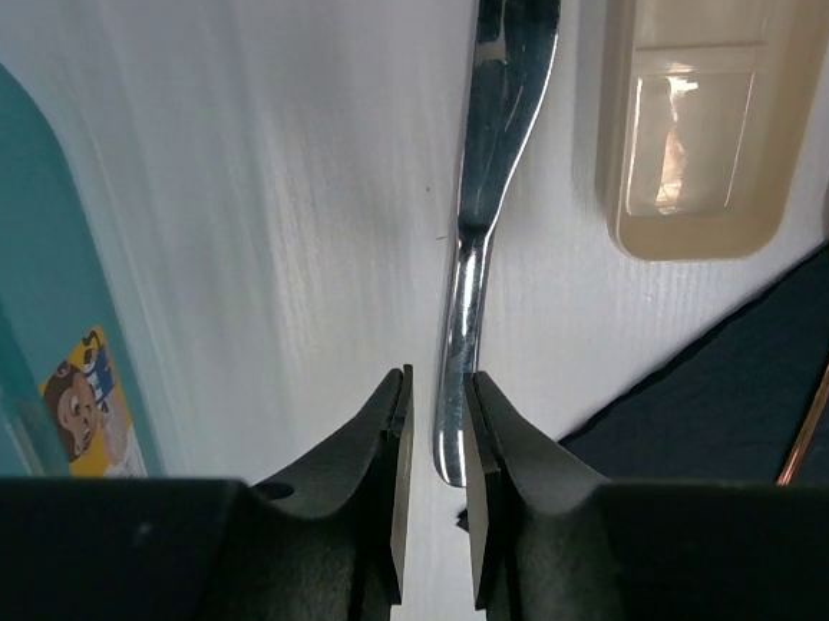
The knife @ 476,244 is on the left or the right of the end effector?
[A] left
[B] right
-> [B]
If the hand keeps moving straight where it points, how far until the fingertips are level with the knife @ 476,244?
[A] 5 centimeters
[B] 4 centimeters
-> [A]
